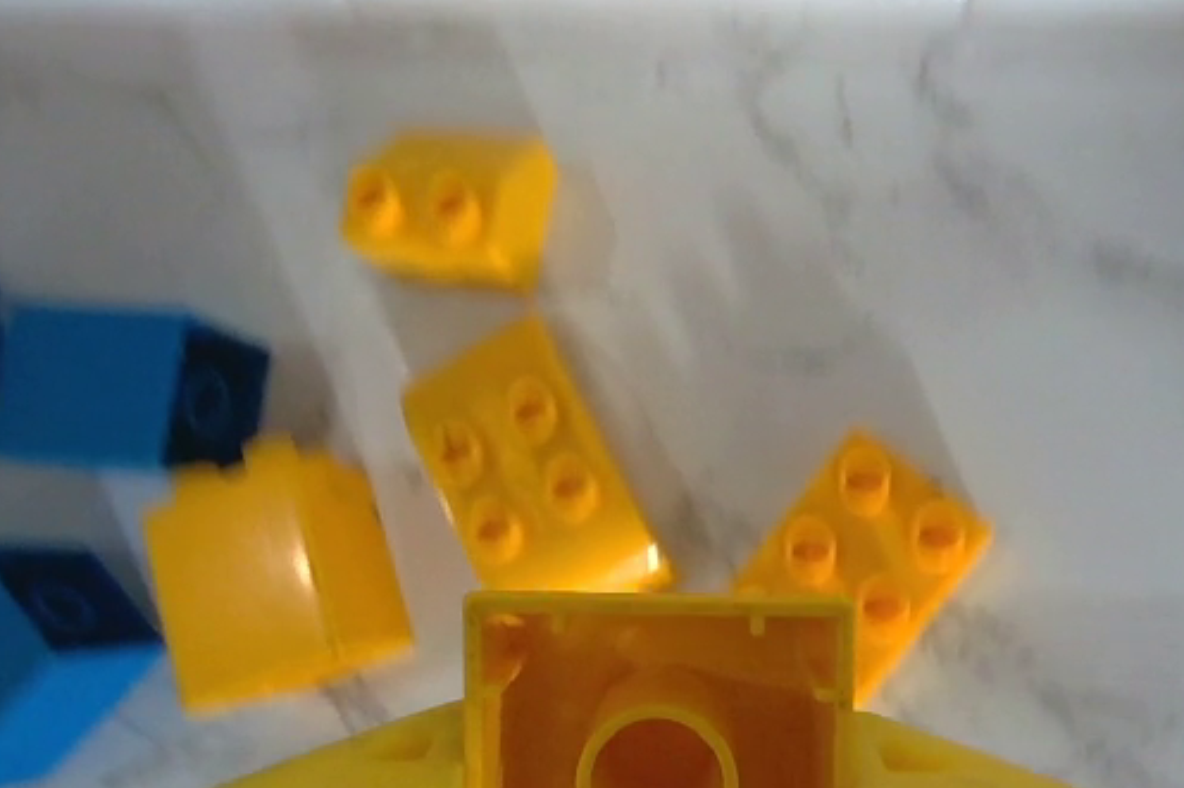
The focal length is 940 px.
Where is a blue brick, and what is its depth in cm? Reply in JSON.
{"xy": [98, 386], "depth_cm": 17.8}
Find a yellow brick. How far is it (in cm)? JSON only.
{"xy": [449, 203], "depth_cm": 17.4}
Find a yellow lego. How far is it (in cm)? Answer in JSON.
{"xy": [501, 427], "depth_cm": 17.6}
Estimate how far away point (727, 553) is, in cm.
18.4
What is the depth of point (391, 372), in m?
0.203
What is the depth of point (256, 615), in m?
0.164
